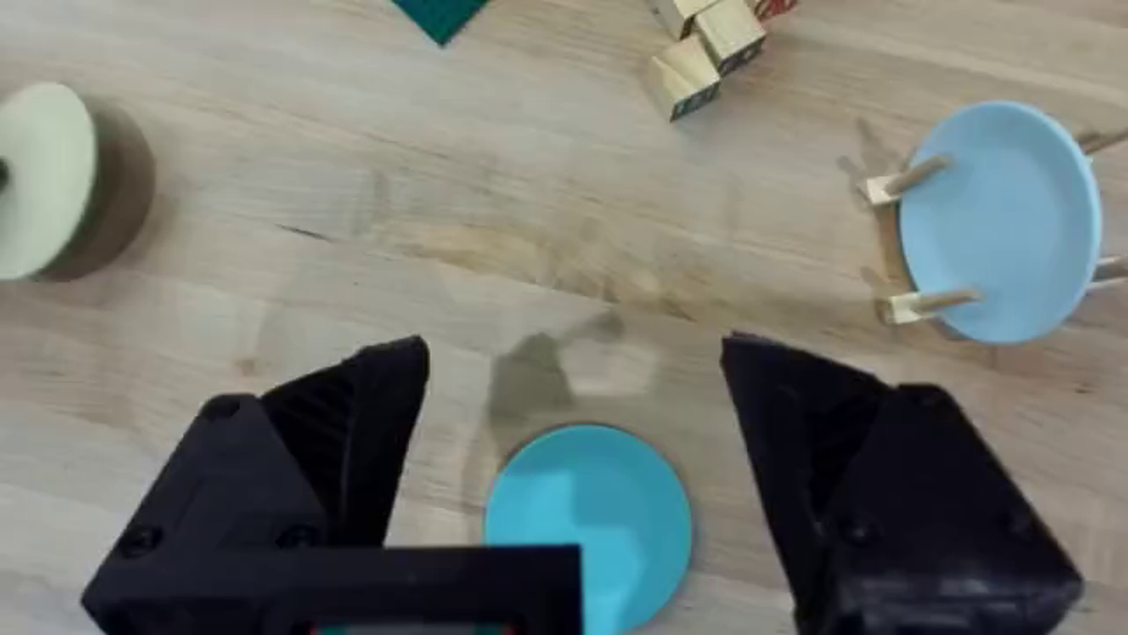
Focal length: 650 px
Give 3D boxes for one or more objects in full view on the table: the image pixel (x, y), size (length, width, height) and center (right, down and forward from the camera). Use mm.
1. wooden block: [681, 80], [33, 32, 31], [66, -133, 365] mm

